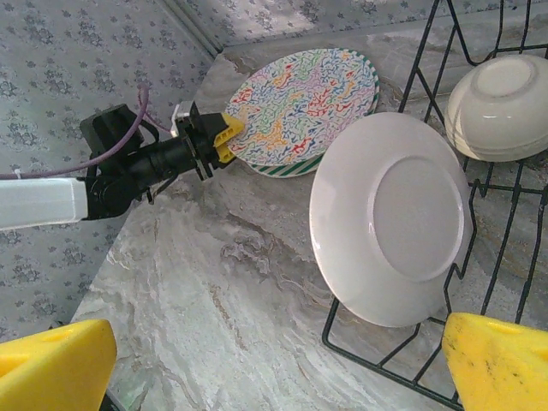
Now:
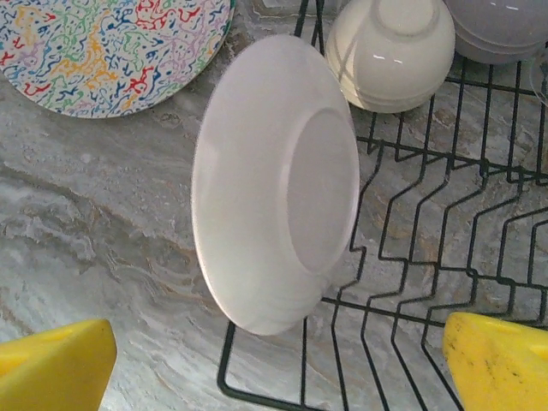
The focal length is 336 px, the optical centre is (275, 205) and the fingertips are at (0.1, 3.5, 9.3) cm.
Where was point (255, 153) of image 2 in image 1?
[351, 186]
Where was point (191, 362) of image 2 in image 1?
[323, 359]
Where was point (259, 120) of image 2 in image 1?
[355, 165]
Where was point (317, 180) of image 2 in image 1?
[408, 207]
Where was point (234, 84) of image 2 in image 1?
[339, 143]
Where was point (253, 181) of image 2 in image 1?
[349, 203]
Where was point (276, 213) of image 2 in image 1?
[367, 224]
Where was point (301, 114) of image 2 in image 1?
[386, 160]
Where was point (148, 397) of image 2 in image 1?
[290, 379]
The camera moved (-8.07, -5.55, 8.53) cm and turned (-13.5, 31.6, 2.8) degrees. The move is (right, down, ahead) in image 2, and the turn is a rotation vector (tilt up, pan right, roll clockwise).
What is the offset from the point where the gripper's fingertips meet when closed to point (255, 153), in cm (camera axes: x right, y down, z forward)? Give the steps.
Match in image 1: (351, 186)
Lens distortion: small
Without the rotation = (351, 186) rotated by (13.5, -31.6, -2.8) degrees = (155, 101)
Parallax in x = 155 - 255 = -100 px
Pixels from centre = 155 - 275 = -120 px
Depth = (focal length * move right - pixels from centre * move ahead) / parallax = (336 * (-8.07) - (-120) * 8.53) / (-100) = (-2711.52 - (-1023.6)) / (-100) = -1687.92 / (-100) = 16.9 cm
Right of the camera = (x - centre x) * depth / focal length = (255 - 275) * 16.9 / 336 = -1.0 cm
Down from the camera = (y - centre y) * depth / focal length = (153 - 205) * 16.9 / 336 = -2.6 cm
Offset = (right, down, depth) - fingertips = (-1.0, -2.6, 16.9) - (0.1, 3.5, 9.3) = (-1.1, -6.1, 7.6) cm
Between the fingers? no
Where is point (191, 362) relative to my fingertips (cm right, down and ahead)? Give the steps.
Match in image 1: (323, 359)
Lens distortion: small
Without the rotation = (323, 359) rotated by (13.5, -31.6, -2.8) degrees = (138, 279)
Parallax in y = 279 - 362 = -83 px
Pixels from centre = 279 - 205 = 74 px
Depth = (focal length * move down - pixels from centre * move ahead) / parallax = (336 * (-5.55) - 74 * 8.53) / (-83) = (-1864.8 - 631.22) / (-83) = -2496.02 / (-83) = 30.1 cm
Right of the camera = (x - centre x) * depth / focal length = (191 - 275) * 30.1 / 336 = -7.5 cm
Down from the camera = (y - centre y) * depth / focal length = (362 - 205) * 30.1 / 336 = 14.1 cm
Offset = (right, down, depth) - fingertips = (-7.5, 14.1, 30.1) - (0.1, 3.5, 9.3) = (-7.6, 10.6, 20.8) cm
Between the fingers? no
